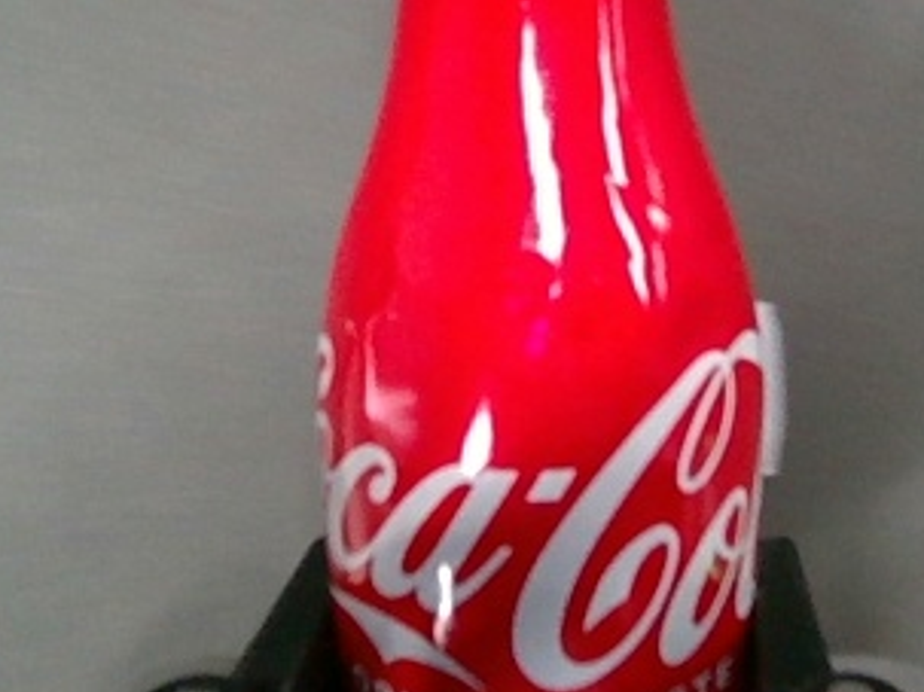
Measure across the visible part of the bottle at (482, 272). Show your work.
Physical span ≈ 4.2 cm
Endpoints: (333, 272), (745, 272)
Span in pixels = 745 − 333 = 412 px
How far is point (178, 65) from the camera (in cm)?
17.5
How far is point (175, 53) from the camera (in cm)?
17.4
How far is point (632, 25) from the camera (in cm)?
11.4
